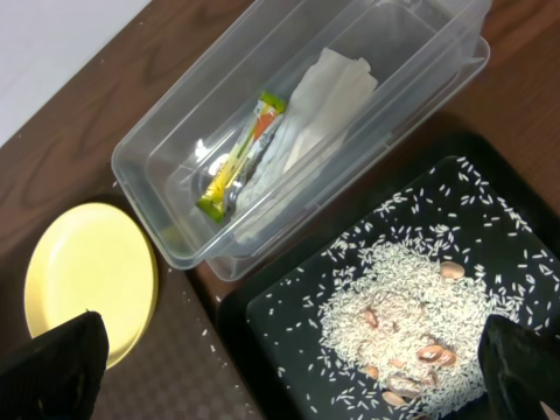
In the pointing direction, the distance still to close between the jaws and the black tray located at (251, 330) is 0.21 metres.
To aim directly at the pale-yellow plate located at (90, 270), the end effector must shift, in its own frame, down.
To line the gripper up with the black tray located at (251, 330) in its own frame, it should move 0.04 metres left and 0.19 metres down.
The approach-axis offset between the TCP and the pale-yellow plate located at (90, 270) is 0.29 metres.
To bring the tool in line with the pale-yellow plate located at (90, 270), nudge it left.
